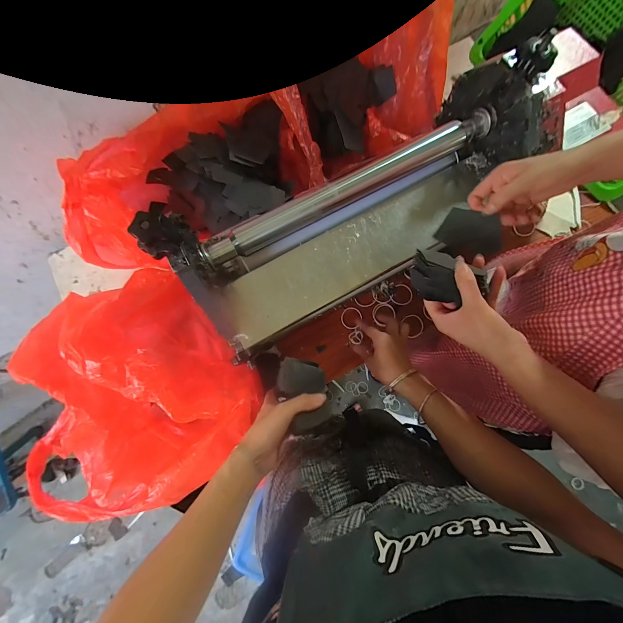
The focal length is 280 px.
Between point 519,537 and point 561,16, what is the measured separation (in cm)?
112.5

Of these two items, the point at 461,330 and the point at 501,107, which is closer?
the point at 461,330

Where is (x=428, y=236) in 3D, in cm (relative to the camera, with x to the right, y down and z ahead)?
(17.7, -11.4, 41.7)

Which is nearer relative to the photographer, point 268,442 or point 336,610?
point 336,610

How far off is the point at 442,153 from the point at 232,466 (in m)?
0.52

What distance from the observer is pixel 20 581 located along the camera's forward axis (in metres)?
1.20

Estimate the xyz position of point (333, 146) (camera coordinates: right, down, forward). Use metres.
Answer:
(0.045, -0.339, 0.565)

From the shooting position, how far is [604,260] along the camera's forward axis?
0.27 m

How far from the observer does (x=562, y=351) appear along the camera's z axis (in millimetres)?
303

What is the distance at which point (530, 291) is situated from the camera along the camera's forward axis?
0.37 m

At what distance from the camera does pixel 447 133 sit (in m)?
0.41

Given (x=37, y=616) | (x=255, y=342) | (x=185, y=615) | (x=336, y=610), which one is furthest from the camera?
(x=37, y=616)

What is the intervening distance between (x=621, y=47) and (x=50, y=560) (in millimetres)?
2573

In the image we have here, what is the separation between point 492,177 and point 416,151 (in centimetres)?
11.1

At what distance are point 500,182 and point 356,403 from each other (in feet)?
3.63

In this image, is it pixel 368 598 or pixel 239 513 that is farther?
pixel 239 513

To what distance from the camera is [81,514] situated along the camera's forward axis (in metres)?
0.38

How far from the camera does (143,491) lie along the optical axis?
0.37 metres

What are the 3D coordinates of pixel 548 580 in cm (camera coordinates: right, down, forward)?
(12.2, 13.9, 14.2)

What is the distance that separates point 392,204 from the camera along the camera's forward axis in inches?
17.03

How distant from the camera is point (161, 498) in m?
0.37

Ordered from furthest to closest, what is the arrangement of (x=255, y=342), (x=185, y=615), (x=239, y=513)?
(x=255, y=342), (x=239, y=513), (x=185, y=615)

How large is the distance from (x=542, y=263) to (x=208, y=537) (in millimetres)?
513
